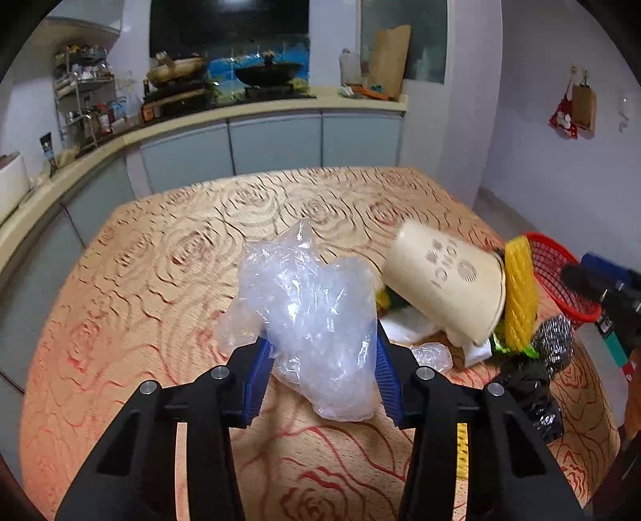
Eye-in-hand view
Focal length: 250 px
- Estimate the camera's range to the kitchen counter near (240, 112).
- 746 millimeters
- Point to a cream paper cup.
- (445, 280)
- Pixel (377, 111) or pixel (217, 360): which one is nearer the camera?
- pixel (217, 360)
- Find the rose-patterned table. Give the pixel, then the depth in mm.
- (160, 280), 229 millimeters
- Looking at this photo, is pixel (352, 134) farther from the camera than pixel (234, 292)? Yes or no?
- yes
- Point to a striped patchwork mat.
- no striped patchwork mat visible
